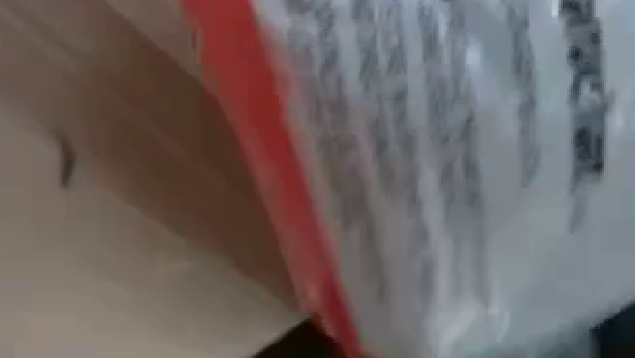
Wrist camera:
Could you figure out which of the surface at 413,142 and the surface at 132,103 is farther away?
the surface at 132,103
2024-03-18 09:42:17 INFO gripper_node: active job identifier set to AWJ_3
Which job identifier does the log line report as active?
The log line reports the active job identifier as AWJ_3.
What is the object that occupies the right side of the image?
A shiny plastic packet
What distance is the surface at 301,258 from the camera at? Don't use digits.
eight centimetres
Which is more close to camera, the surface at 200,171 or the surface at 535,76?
the surface at 535,76
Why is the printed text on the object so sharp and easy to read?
The printed text is in fact blurred and cannot be read.
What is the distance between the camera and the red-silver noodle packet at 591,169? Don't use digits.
six centimetres
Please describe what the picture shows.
The picture is a blurred close-up of a shiny, whitish packet with dark printing and a red edge, set against a beige and brown background.
